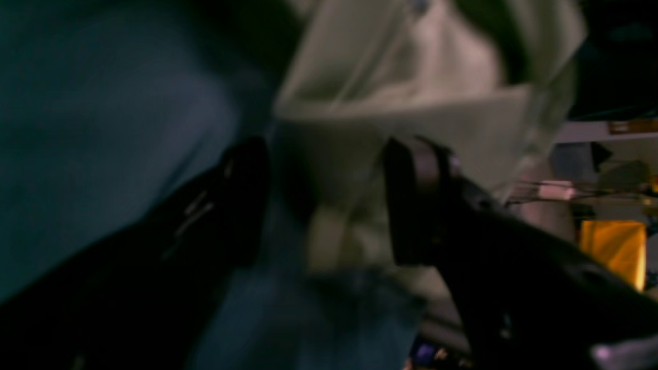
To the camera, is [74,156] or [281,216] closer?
[74,156]

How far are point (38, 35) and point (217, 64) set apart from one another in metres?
0.05

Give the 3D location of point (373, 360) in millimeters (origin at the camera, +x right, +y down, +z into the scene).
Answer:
(25, 99, 170)

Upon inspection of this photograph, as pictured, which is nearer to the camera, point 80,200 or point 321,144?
point 80,200

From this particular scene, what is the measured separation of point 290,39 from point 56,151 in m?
0.08

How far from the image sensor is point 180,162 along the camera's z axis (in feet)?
0.34

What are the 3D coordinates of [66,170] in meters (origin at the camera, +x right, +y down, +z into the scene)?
(-0.073, -0.004, 0.085)

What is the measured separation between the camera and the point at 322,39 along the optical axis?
11.0 cm

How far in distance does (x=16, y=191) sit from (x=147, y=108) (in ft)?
0.13

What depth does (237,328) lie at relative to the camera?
119 millimetres

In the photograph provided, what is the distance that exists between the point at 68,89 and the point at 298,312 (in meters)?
0.12

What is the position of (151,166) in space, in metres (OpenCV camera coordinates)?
(-0.057, -0.006, 0.098)

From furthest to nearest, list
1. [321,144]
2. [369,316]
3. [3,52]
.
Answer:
[369,316]
[321,144]
[3,52]

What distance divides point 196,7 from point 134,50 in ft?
0.09

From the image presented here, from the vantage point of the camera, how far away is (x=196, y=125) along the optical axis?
0.11 meters

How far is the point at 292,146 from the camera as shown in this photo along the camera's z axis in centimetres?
12.6

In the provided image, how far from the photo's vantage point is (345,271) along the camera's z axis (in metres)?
0.15

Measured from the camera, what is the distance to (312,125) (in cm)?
11.1

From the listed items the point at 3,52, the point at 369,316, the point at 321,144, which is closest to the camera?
the point at 3,52

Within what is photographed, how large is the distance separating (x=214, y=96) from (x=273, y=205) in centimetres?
4.7

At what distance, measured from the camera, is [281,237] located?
0.424 feet

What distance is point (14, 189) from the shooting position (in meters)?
0.08
